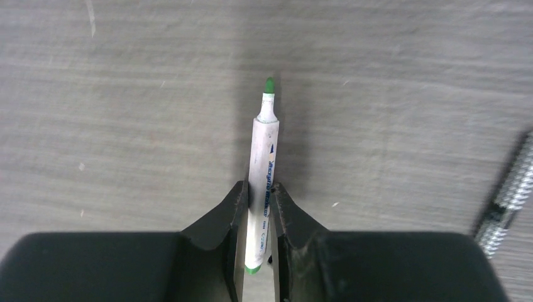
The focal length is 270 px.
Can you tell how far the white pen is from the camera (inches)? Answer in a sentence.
The depth is 5.0 inches.
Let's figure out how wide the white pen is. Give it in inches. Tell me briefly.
Looks like 0.5 inches.
